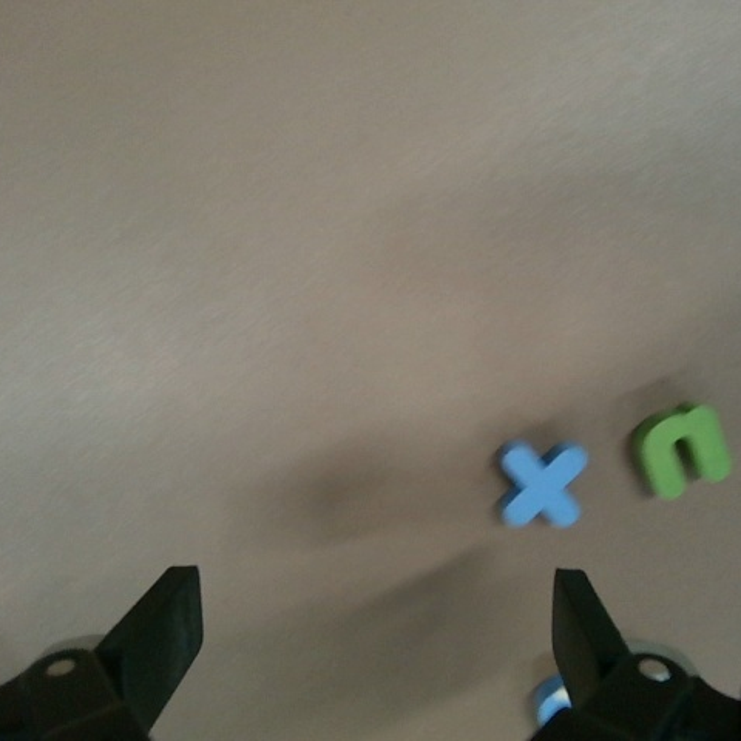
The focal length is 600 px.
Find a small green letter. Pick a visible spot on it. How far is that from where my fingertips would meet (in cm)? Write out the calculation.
Where the fingertips would meet: at (376, 603), depth ≈ 16.4 cm
Small green letter: at (692, 425), depth ≈ 17.5 cm
Ahead = object depth - fingertip depth = 17.5 - 16.4 = 1.1 cm
Right of the fingertips ≈ 9.2 cm
Down from the fingertips ≈ -4.8 cm
Straight-line distance = √(ahead² + right² + down²) = √(1.1² + 9.2² + (-4.8)²) = 10.4 cm
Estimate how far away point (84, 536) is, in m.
0.187
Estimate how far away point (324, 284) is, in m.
0.176
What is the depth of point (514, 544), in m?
0.189
